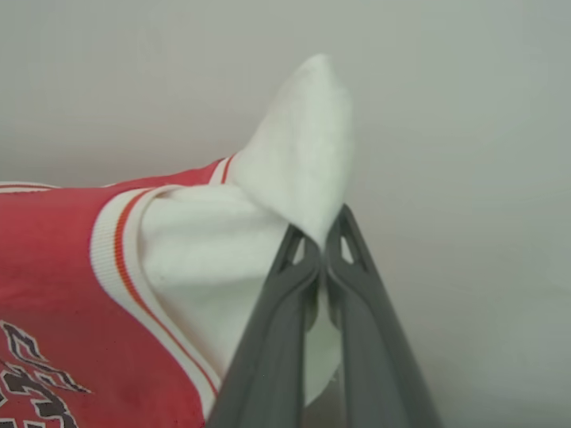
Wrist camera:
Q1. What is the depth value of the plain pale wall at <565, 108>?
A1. around 8.9 in

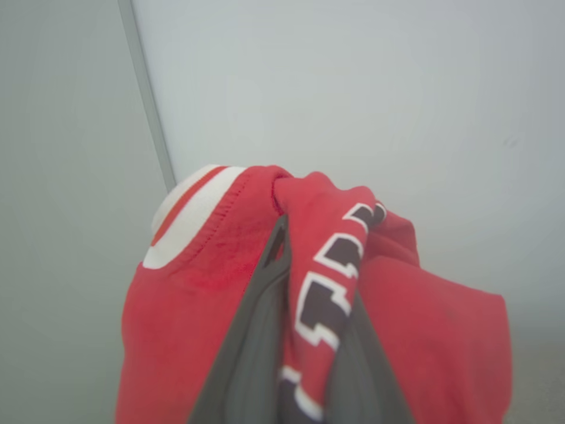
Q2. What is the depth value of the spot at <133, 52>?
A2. around 23.1 in

